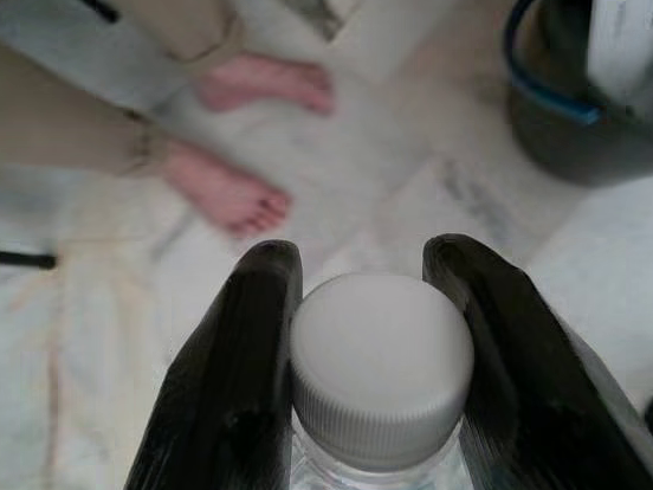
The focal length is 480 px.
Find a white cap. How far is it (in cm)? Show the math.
Location: (382, 343)
Edges: (382, 275), (382, 470)
Size in pixels = 470 - 275 = 195 px
Actual size ≈ 3.0 cm
Distance from the camera = focal length × actual size / size in pixels = 480 × 3.0 / 195 = 7.4 cm
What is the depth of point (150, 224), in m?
0.747
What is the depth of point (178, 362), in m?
0.065
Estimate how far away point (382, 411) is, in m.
0.064
